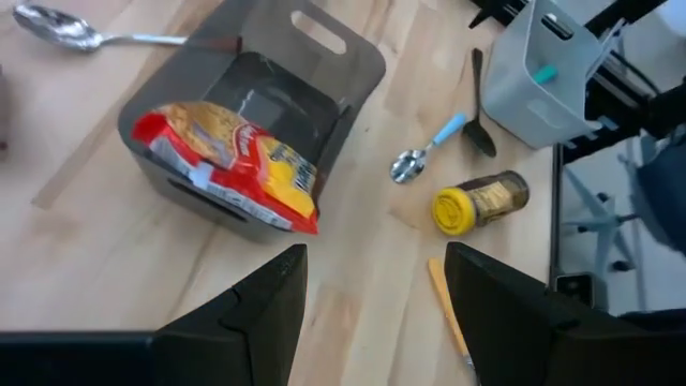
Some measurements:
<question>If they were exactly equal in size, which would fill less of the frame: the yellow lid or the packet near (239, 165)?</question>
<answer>the yellow lid</answer>
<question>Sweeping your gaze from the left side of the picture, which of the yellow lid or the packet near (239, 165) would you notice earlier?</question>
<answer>the packet</answer>
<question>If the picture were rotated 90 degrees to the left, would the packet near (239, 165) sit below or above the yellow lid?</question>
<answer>below</answer>
